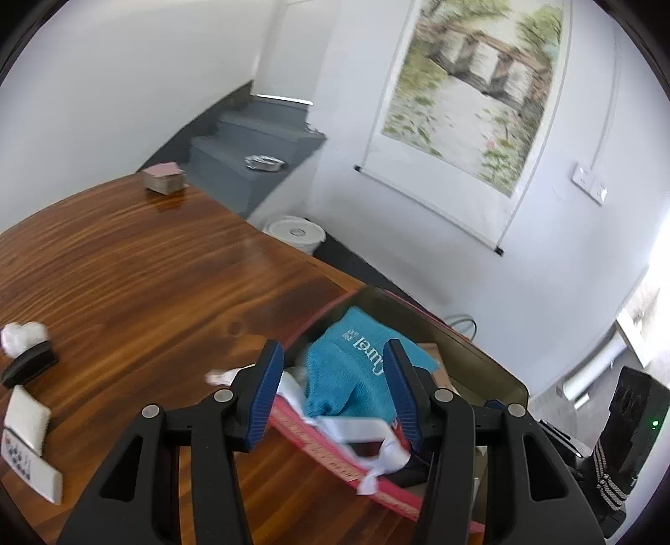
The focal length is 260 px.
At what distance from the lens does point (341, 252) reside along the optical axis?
1.461m

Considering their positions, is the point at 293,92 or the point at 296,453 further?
the point at 293,92

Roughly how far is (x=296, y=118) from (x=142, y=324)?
1.594 m

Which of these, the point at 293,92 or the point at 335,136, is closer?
the point at 335,136

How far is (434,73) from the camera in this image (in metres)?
0.757

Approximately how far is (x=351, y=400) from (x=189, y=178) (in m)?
1.761

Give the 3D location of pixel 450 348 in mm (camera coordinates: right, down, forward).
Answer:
(139, 79, 269)

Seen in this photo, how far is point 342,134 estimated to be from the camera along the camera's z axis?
119.6cm

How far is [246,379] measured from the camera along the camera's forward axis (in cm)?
8.3

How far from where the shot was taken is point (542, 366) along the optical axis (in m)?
0.850

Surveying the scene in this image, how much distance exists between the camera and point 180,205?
438 millimetres

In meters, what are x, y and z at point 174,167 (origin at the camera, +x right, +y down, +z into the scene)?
(-0.363, -0.264, 0.480)

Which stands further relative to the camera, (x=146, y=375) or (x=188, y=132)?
(x=188, y=132)

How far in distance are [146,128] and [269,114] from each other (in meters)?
0.891

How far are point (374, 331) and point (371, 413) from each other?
0.277ft

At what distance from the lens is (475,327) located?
1.071 metres

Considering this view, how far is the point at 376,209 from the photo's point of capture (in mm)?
1237
